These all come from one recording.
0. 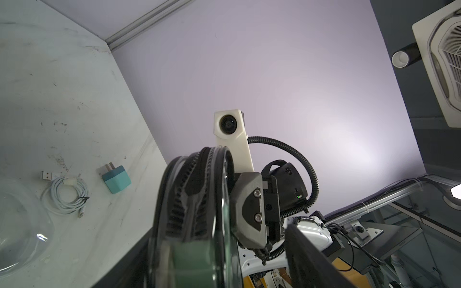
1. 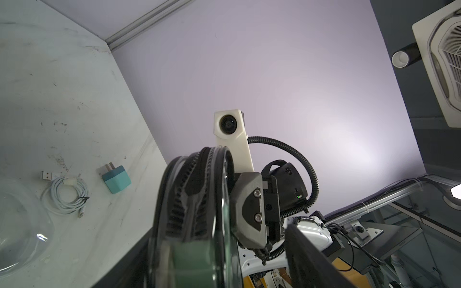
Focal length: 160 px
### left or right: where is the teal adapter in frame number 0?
Left

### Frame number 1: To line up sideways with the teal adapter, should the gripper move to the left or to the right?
Left

